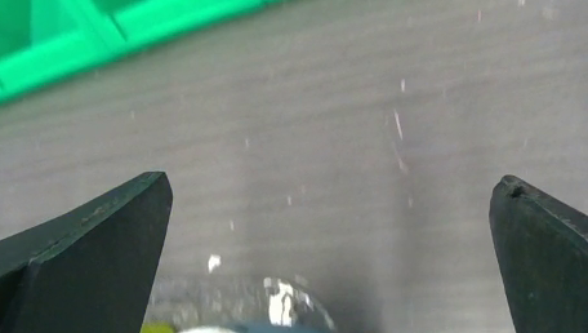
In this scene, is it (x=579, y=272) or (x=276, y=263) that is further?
(x=276, y=263)

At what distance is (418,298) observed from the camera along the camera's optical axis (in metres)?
0.322

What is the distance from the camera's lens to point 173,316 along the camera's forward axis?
38.9cm

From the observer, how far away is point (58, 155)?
0.454m

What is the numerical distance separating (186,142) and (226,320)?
125 mm

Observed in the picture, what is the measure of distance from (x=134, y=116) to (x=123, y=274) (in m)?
0.320

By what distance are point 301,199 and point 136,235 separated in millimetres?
233

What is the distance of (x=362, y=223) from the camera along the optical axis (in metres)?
0.341

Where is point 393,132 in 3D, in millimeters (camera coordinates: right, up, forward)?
(62, 21, 340)

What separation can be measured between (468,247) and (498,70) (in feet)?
0.341

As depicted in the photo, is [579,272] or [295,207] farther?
[295,207]

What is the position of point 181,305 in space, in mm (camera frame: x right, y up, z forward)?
(-74, -92, 387)

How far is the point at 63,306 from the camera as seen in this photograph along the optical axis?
99 mm

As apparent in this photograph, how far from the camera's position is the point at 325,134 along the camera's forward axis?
0.359 metres

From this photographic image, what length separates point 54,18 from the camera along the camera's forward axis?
47.5 centimetres

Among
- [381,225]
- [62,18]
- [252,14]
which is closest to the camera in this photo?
[381,225]

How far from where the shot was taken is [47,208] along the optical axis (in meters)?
0.452

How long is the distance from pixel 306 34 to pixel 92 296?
0.291m

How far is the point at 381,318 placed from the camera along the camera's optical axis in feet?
1.083

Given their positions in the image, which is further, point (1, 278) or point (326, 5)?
point (326, 5)

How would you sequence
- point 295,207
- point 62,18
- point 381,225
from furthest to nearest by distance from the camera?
1. point 62,18
2. point 295,207
3. point 381,225

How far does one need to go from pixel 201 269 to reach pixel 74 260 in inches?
11.39

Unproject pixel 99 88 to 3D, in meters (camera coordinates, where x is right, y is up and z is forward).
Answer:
(-0.151, 0.062, 0.446)
